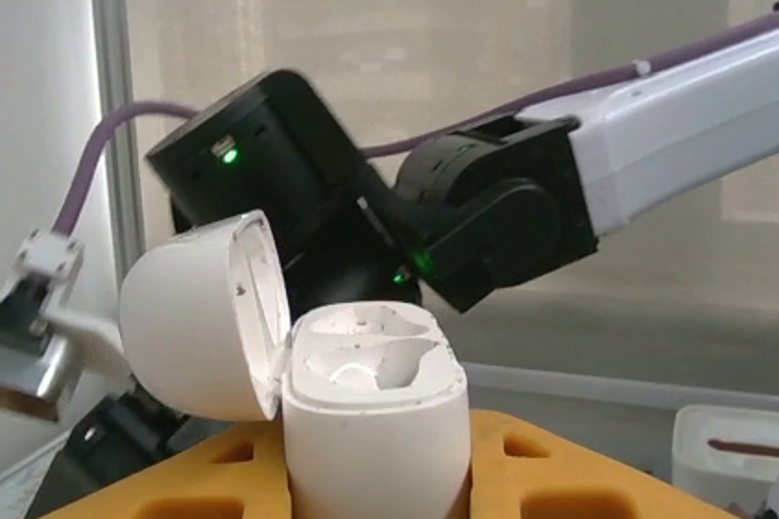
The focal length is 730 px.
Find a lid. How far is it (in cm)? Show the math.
Pixel: (203, 303)
Edges: (187, 234), (225, 421)
Span in the image = sqrt((225 - 187)**2 + (421 - 234)**2) = 191 px
Actual span ~ 2.1 cm
Distance = focal length * actual span / span in the image = 730 * 2.1 / 191 = 8.0 cm
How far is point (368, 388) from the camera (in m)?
0.073
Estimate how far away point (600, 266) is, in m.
0.819
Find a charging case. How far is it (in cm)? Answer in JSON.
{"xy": [364, 379], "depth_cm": 7.5}
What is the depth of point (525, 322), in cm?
86.0
